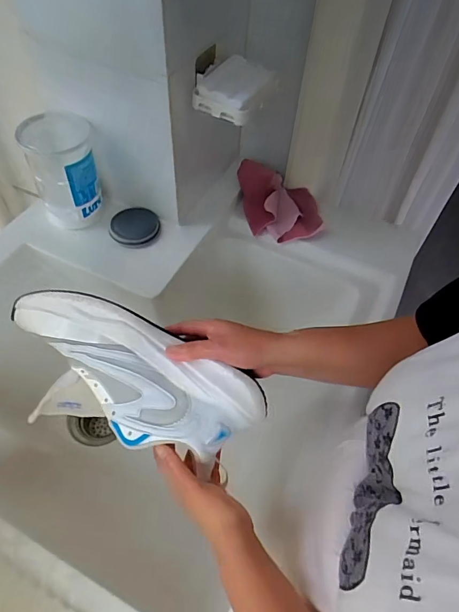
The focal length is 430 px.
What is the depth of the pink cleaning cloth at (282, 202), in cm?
78.8
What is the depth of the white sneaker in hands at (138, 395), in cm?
45.2
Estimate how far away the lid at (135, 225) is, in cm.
71.7
